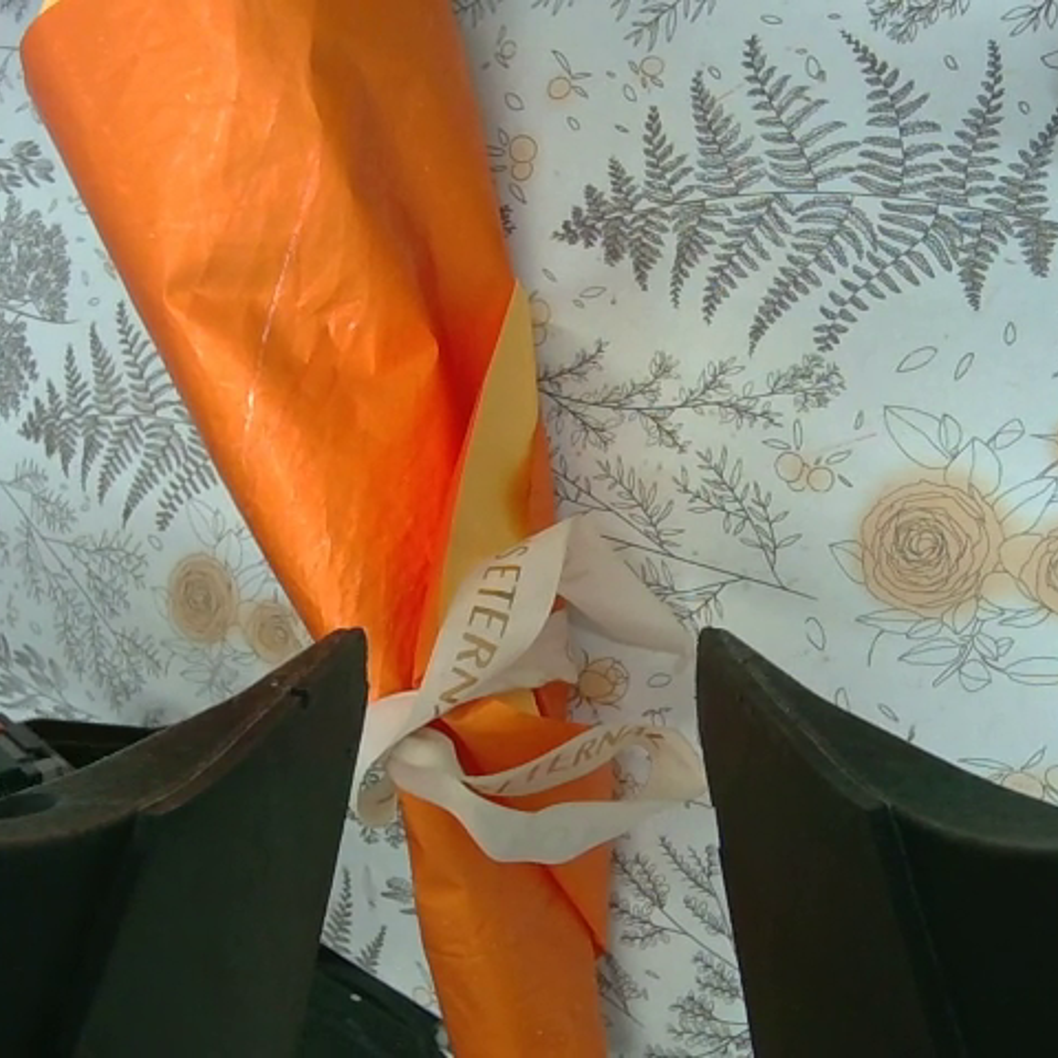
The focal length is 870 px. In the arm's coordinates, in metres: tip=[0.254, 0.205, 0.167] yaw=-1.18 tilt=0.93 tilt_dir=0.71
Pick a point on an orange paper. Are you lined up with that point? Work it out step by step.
Orange paper: pixel (274, 155)
Going straight down, the gripper lands at: (716, 594)
Offset right in the image ~ -0.089 m
Offset up in the image ~ 0.117 m
Image right, in the arm's axes = (cos(yaw), sin(yaw)) = (cos(-1.18), sin(-1.18)) = (0.381, -0.925)
Image up, in the arm's axes = (-sin(yaw), cos(yaw)) = (0.925, 0.381)
Move = offset right * image right + offset up * image up = -0.089 * (0.381, -0.925) + 0.117 * (0.925, 0.381) = (0.074, 0.127) m
Goal = tip + move = (0.254, 0.205) + (0.074, 0.127) = (0.328, 0.332) m
Distance to move = sqrt(0.074**2 + 0.127**2) = 0.147 m
Lined up (within 0.02 m)? 0.147 >= 0.02, so no
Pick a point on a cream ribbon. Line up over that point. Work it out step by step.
Cream ribbon: pixel (503, 640)
Going straight down, the gripper lands at: (716, 594)
Offset right in the image ~ -0.025 m
Offset up in the image ~ -0.005 m
Image right, in the arm's axes = (cos(yaw), sin(yaw)) = (cos(-1.18), sin(-1.18)) = (0.381, -0.925)
Image up, in the arm's axes = (-sin(yaw), cos(yaw)) = (0.925, 0.381)
Move = offset right * image right + offset up * image up = -0.025 * (0.381, -0.925) + (-0.005) * (0.925, 0.381) = (-0.014, 0.021) m
Goal = tip + move = (0.254, 0.205) + (-0.014, 0.021) = (0.240, 0.226) m
Distance to move = sqrt((-0.014)**2 + 0.021**2) = 0.025 m
Lined up before the move (within 0.02 m)? 0.025 >= 0.02, so no
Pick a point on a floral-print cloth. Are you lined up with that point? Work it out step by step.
Floral-print cloth: pixel (891, 380)
Going straight down, the gripper lands at: (716, 594)
Offset right in the image ~ 0.055 m
Offset up in the image ~ 0.067 m
Image right, in the arm's axes = (cos(yaw), sin(yaw)) = (cos(-1.18), sin(-1.18)) = (0.381, -0.925)
Image up, in the arm's axes = (-sin(yaw), cos(yaw)) = (0.925, 0.381)
Move = offset right * image right + offset up * image up = 0.055 * (0.381, -0.925) + 0.067 * (0.925, 0.381) = (0.083, -0.025) m
Goal = tip + move = (0.254, 0.205) + (0.083, -0.025) = (0.337, 0.180) m
Distance to move = sqrt(0.083**2 + (-0.025)**2) = 0.087 m
Lined up (within 0.02 m)? 0.087 >= 0.02, so no
